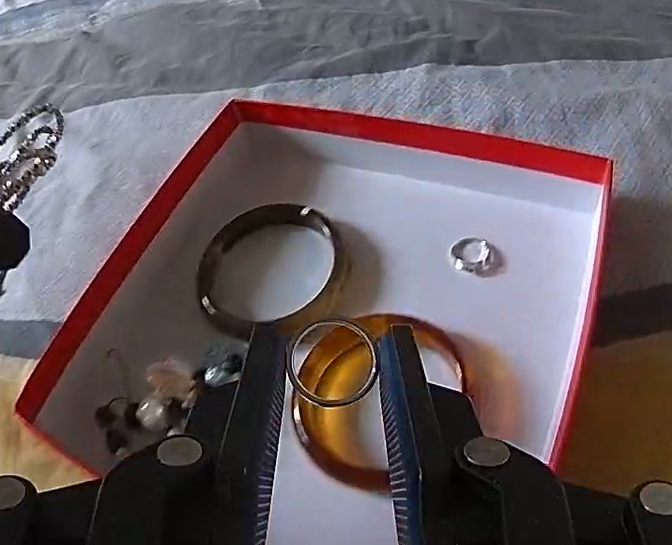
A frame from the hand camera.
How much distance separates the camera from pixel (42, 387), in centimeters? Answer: 22.9 cm
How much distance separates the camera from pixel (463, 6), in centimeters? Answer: 40.5 cm
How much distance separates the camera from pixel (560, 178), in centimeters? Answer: 25.7 cm
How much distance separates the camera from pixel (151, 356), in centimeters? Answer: 26.3 cm
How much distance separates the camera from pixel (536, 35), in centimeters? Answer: 36.5 cm
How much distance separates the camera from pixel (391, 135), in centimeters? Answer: 28.3 cm
